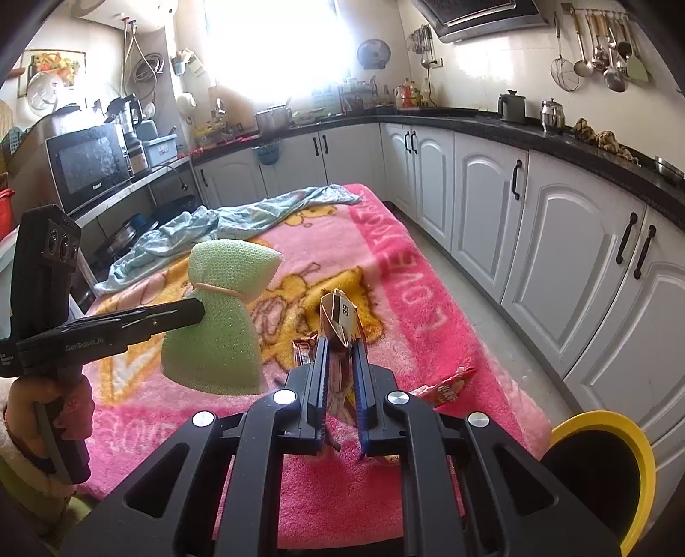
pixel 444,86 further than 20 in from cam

Yes

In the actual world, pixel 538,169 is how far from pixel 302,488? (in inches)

~33.0 in

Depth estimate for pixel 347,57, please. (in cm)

It's 159.4 cm away.

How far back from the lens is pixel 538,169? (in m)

Approximately 0.524 m.

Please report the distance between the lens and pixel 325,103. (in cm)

Maybe 179.2 cm.

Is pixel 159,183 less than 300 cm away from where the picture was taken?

Yes

